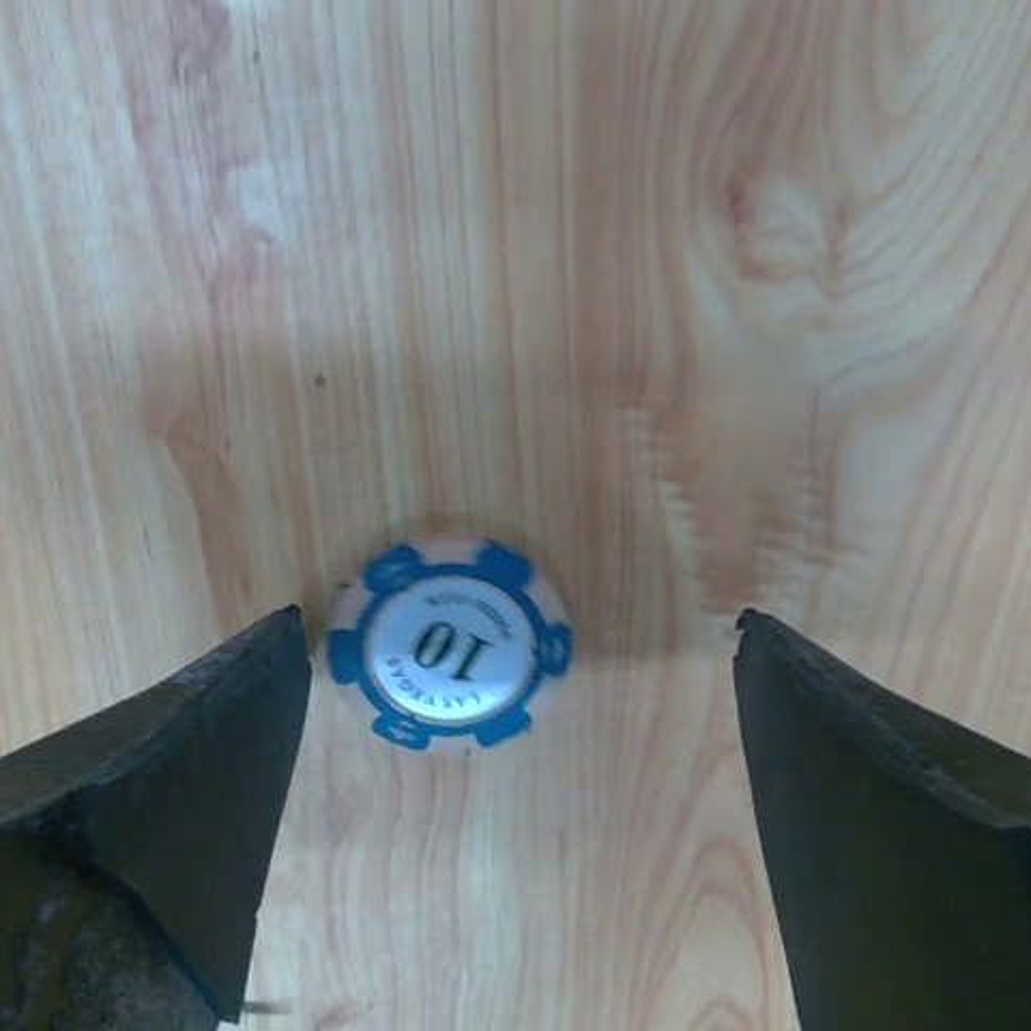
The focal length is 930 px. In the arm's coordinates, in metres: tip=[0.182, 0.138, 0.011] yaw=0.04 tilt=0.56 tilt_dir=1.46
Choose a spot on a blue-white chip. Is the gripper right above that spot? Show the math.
Blue-white chip: pixel (452, 639)
Going straight down, the gripper lands at: (519, 631)
Offset right in the image ≈ -0.011 m
Offset up in the image ≈ -0.001 m
Image right, in the arm's axes = (cos(yaw), sin(yaw)) = (cos(0.04), sin(0.04)) = (0.999, 0.040)
Image up, in the arm's axes = (-sin(yaw), cos(yaw)) = (-0.040, 0.999)
Move = offset right × image right + offset up × image up = -0.011 × (0.999, 0.040) + (-0.001) × (-0.040, 0.999) = (-0.011, -0.001) m
Target = tip + move = (0.182, 0.138) + (-0.011, -0.001) = (0.171, 0.137) m
Distance to move = √((-0.011)² + (-0.001)²) = 0.011 m
Lined up (within 0.02 m)? 0.011 < 0.02, so yes
